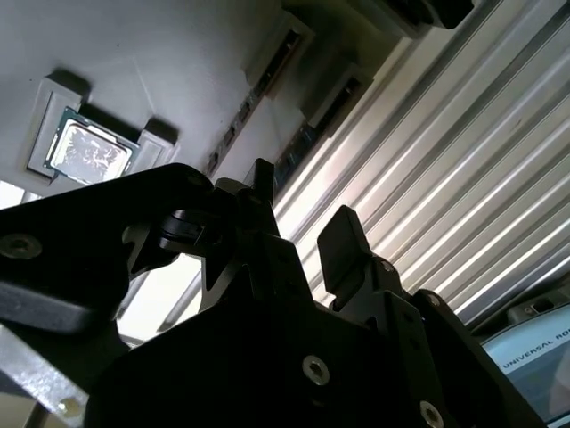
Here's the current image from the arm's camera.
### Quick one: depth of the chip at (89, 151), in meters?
Roughly 0.178 meters

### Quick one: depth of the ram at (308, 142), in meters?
Roughly 0.185 meters

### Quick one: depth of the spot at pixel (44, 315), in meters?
Roughly 0.061 meters

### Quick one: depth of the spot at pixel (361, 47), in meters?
Roughly 0.180 meters

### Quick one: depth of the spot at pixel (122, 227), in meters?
Roughly 0.081 meters

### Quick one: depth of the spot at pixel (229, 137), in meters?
Roughly 0.187 meters

